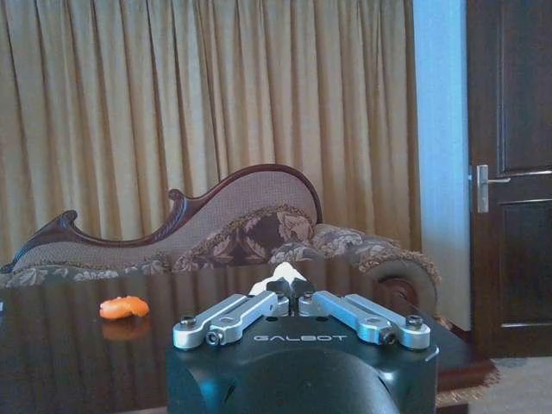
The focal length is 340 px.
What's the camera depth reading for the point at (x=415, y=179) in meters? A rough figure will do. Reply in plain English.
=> I'd estimate 2.6m.
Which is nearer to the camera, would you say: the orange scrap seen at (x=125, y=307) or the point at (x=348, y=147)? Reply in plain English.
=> Going with the orange scrap seen at (x=125, y=307).
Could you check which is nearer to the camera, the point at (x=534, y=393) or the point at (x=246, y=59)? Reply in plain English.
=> That would be the point at (x=534, y=393).
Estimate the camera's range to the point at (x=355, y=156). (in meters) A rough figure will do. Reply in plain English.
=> About 2.5m.
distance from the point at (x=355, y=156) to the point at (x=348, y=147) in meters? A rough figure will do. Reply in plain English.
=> Somewhere around 0.1m.
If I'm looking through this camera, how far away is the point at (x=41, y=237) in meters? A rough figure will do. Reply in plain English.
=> I'd estimate 1.7m.
